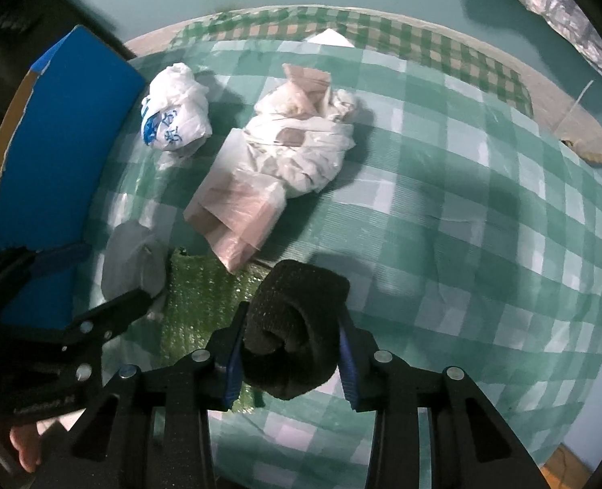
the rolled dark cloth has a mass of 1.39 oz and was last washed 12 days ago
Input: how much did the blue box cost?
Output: can't tell the price from a photo.
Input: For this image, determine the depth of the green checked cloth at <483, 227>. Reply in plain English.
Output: I'd estimate 13.2cm.
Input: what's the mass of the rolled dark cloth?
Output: 1.39 oz
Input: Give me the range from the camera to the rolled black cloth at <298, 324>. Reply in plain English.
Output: Around 9.1cm.
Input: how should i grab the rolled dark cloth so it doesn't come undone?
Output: squeeze it gently from both sides
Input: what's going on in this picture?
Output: a black gripper is at a rolled-up dark cloth over a table with a green and white checked cover, with some crumpled plastic bundles and a blue box nearby.
